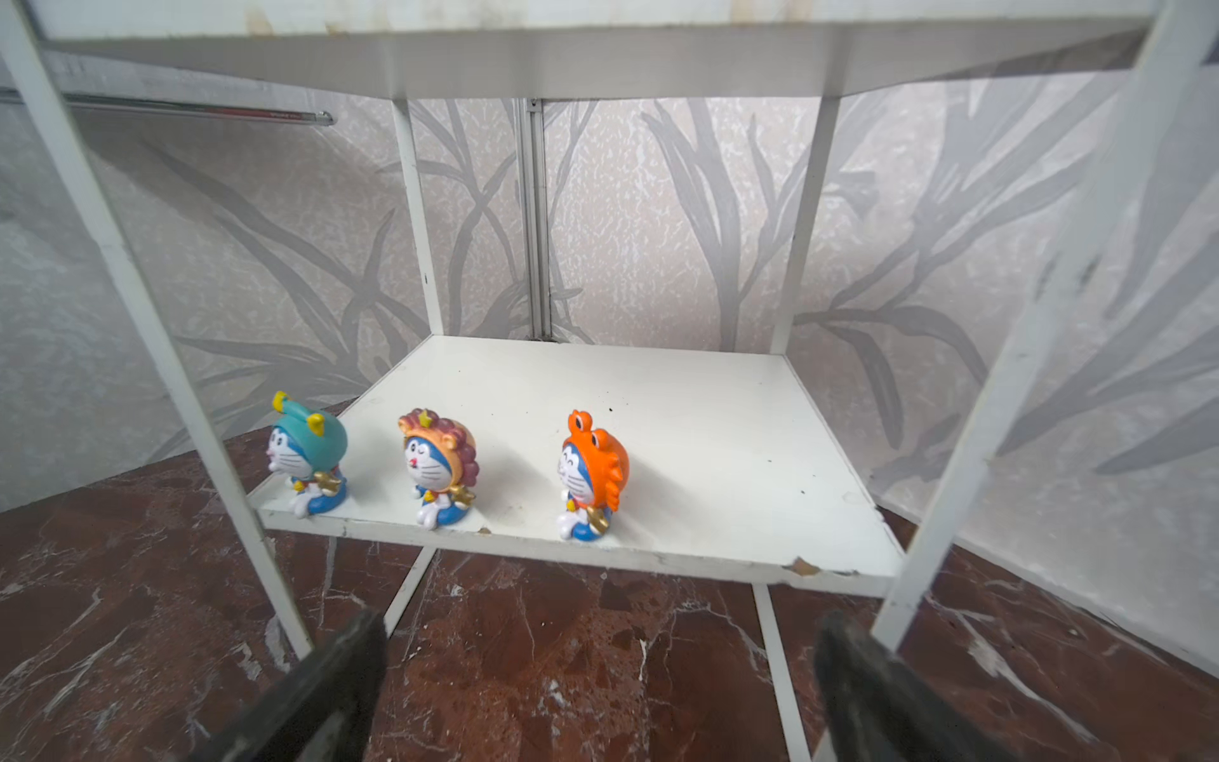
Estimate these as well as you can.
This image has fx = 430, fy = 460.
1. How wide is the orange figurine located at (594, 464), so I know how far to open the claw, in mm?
Around 26 mm across.
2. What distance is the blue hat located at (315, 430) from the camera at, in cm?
It's 17.6 cm away.
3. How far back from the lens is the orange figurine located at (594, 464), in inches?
I'd say 6.3 in.
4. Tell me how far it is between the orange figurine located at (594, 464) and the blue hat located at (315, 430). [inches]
My estimate is 4.6 in.
